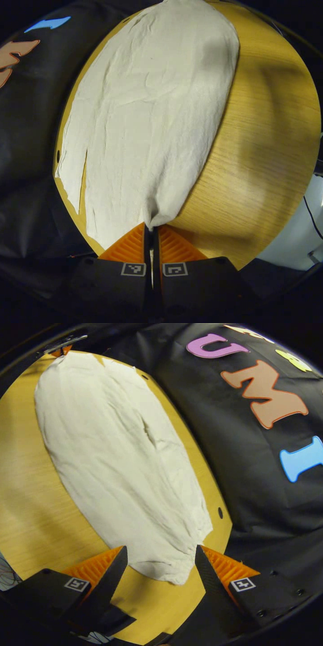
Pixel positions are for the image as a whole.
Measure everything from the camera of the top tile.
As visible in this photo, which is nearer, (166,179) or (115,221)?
(166,179)

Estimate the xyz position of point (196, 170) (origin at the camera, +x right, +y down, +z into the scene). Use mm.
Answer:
(28, 7, 110)

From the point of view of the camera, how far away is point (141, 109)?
0.502 feet

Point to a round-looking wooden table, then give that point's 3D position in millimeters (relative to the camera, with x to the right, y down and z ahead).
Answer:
(262,143), at (69, -14, 80)

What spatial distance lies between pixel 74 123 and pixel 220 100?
38.4 centimetres

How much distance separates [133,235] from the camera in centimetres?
10.4

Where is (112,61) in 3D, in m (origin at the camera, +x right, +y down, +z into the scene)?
(-0.097, -0.234, 0.214)

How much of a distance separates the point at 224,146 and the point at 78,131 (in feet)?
1.080

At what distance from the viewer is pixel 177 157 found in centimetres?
11.9

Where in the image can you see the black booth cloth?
(15,179)

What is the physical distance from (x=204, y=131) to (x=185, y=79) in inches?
2.45

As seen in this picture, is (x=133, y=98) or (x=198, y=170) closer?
(x=198, y=170)

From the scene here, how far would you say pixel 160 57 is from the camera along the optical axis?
136 millimetres

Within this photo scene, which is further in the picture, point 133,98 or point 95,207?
point 95,207

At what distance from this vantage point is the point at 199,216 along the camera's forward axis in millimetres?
111

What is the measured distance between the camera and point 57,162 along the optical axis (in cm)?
50.4

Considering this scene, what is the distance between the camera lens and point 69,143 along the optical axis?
348 mm

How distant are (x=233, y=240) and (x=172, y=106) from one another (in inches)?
5.57

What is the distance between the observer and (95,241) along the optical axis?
0.246m
